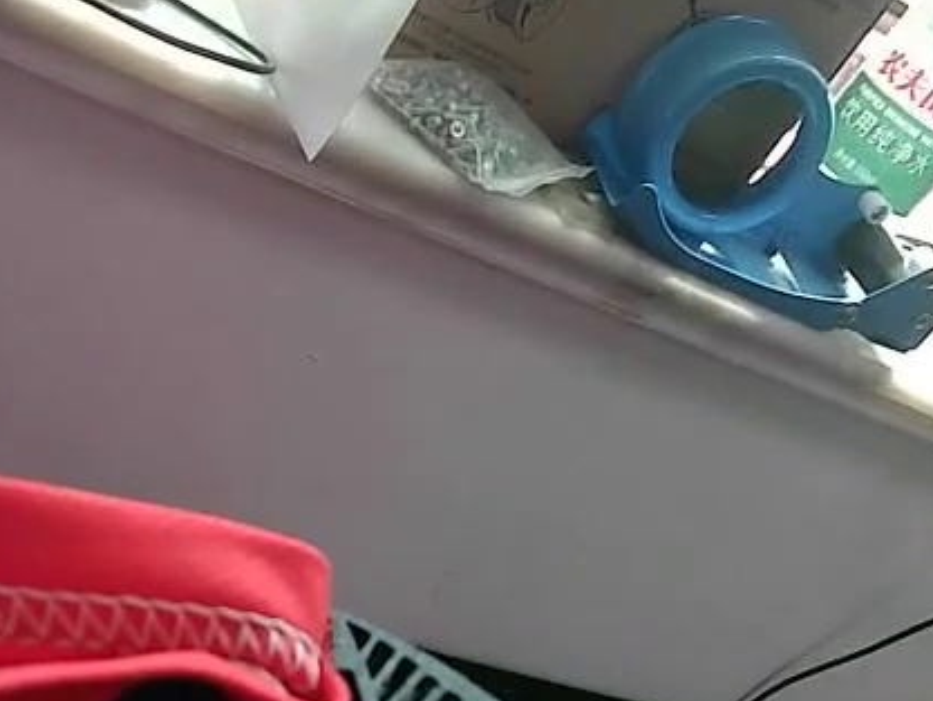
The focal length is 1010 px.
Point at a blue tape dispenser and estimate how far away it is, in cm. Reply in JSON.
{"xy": [802, 245], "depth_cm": 40.3}
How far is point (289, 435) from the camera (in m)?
0.47
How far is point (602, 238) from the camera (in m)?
0.40
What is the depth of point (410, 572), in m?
0.54
